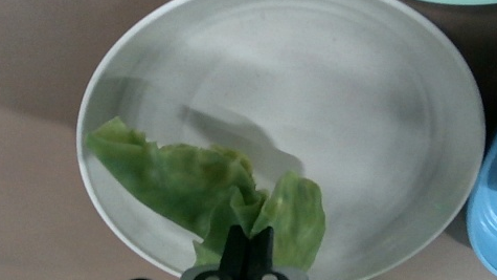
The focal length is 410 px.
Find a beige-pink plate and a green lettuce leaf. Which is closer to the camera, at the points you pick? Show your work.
Beige-pink plate: at (400, 51), depth ~ 18.2 cm
Green lettuce leaf: at (199, 186), depth ~ 16.2 cm
Compare the depths: 16.2 < 18.2
Closer to the camera: green lettuce leaf
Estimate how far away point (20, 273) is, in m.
0.272
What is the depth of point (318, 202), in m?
0.178
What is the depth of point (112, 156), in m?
0.161
